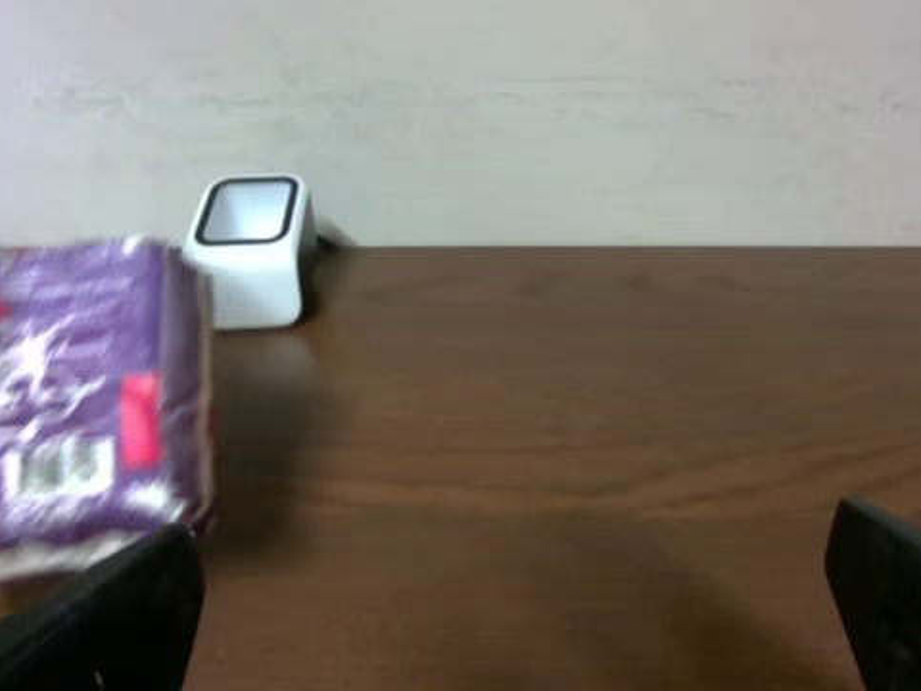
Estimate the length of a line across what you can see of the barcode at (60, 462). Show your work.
Actual size ≈ 2.0 cm
Edges: (59, 440), (62, 494)
Size in the image = sqrt((62 - 59)^2 + (494 - 440)^2) = 54 px
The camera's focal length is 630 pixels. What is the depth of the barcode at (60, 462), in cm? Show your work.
Distance = focal length * actual size / size in the image = 630 * 2.0 / 54 = 23.3 cm
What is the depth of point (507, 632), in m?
0.26
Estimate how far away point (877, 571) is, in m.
0.08
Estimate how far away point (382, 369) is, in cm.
43.2
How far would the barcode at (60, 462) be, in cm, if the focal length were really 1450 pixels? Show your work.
Distance = focal length * actual size / size in the image = 1450 * 2.0 / 54 = 53.7 cm
